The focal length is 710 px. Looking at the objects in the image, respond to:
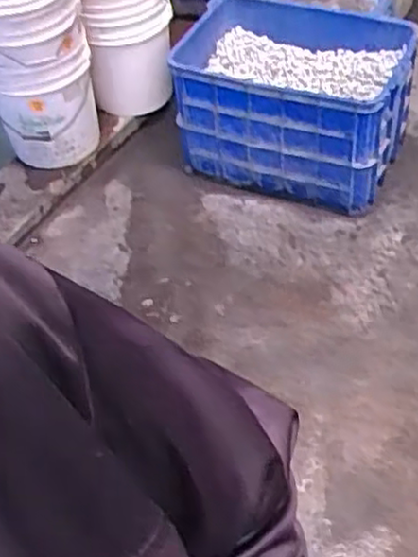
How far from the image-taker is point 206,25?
2.101 meters

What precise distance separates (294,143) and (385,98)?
261mm

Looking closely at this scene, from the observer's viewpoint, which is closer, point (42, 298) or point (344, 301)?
point (42, 298)

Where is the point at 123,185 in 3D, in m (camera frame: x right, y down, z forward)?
(-0.249, -0.270, 2.113)

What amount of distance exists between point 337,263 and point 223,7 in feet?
2.659

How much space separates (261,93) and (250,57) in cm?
33.7

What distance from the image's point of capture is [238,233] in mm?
2010

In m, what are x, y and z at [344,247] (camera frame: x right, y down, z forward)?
(0.369, -0.085, 1.927)

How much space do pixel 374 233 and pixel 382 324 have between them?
0.294 meters

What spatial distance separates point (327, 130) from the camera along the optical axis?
1.843 meters

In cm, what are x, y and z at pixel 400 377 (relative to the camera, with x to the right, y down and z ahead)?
(45.7, 23.7, 167.1)

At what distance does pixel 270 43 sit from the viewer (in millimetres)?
2123

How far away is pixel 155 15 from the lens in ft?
6.602

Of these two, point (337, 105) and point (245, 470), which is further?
point (337, 105)

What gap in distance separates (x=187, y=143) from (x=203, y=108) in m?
0.146

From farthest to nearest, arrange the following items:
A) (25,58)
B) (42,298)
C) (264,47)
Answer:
(264,47), (25,58), (42,298)

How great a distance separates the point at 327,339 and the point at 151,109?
36.87 inches

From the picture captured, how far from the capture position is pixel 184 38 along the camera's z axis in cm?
212.7

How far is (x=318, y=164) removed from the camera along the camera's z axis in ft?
6.381

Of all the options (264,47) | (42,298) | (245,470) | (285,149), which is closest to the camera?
(42,298)

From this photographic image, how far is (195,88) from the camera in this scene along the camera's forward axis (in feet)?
6.210

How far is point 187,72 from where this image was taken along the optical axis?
1868 millimetres

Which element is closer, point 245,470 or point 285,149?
point 245,470
